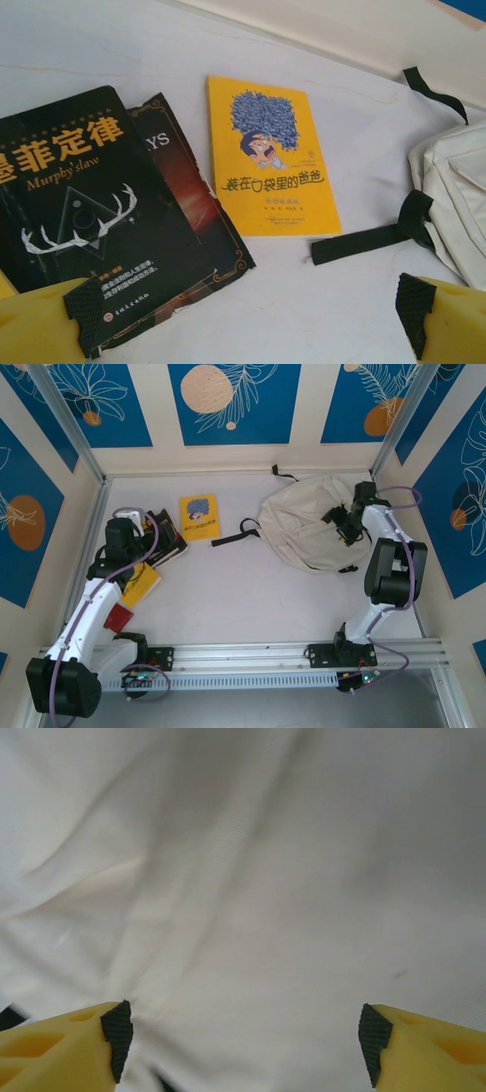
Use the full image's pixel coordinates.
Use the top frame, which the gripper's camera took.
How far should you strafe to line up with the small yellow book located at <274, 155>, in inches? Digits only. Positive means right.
1.3
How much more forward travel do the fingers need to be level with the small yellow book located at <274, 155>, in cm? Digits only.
26.5
